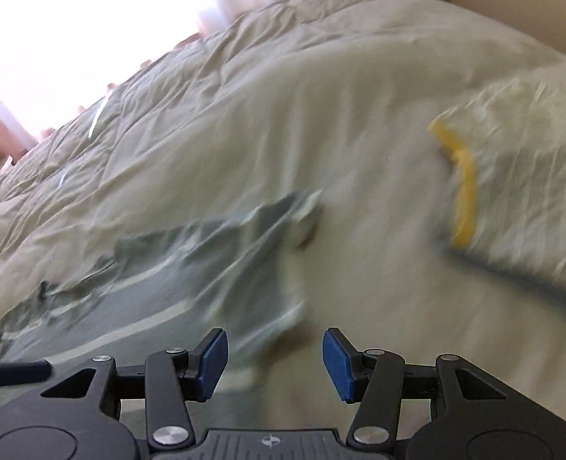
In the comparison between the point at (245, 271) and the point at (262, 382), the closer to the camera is the point at (262, 382).
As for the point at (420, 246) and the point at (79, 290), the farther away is the point at (79, 290).
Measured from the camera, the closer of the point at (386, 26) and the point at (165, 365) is the point at (165, 365).
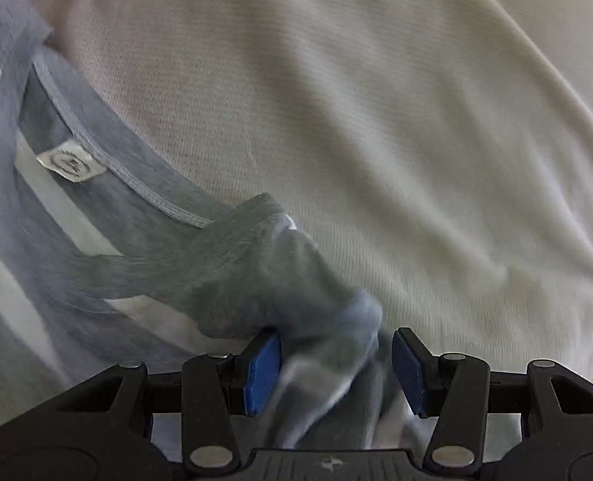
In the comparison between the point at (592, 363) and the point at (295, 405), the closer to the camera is the point at (295, 405).
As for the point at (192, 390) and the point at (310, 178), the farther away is the point at (310, 178).
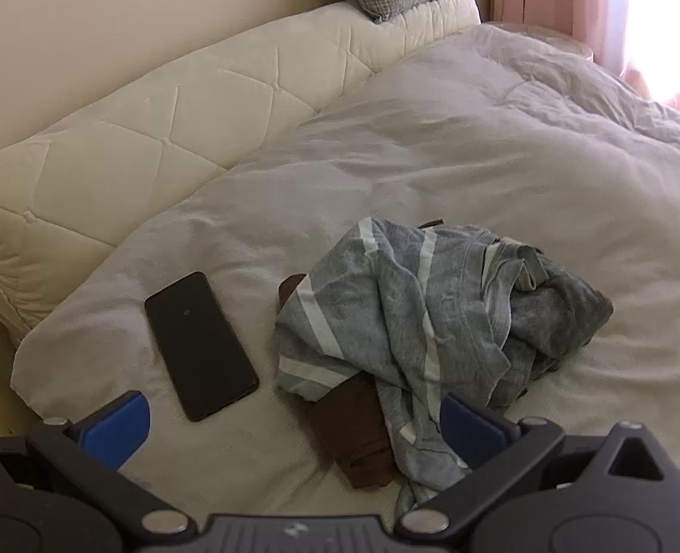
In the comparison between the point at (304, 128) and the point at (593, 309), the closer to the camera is the point at (593, 309).
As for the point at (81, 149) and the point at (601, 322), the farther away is the point at (81, 149).
